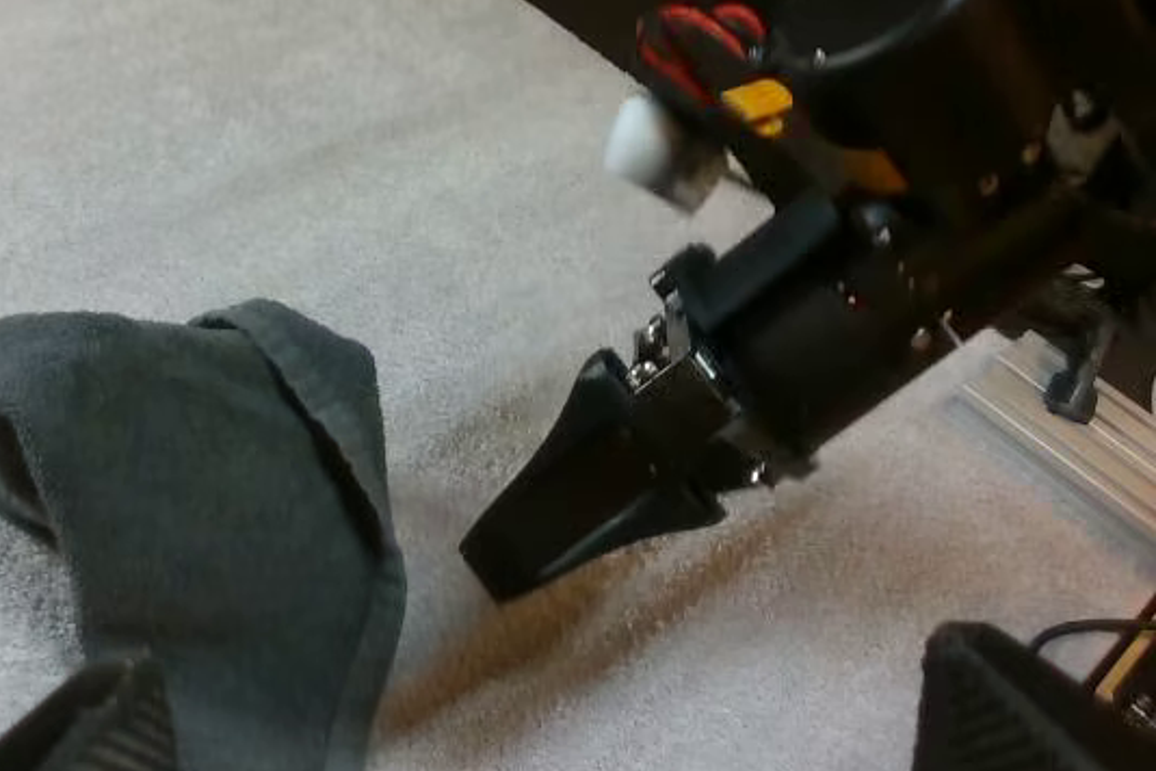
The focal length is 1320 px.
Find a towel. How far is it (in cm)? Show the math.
Pixel: (200, 462)
Edge pixels: (82, 646), (377, 412)
Span in the image = √((377 − 82)² + (646 − 412)²) = 377 px
Real span ≈ 12.2 cm
Distance from the camera = focal length × real span ÷ span in the image = 1320 × 12.2 ÷ 377 = 42.7 cm
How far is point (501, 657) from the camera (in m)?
0.489
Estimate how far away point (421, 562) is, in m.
0.513
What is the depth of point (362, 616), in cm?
45.7
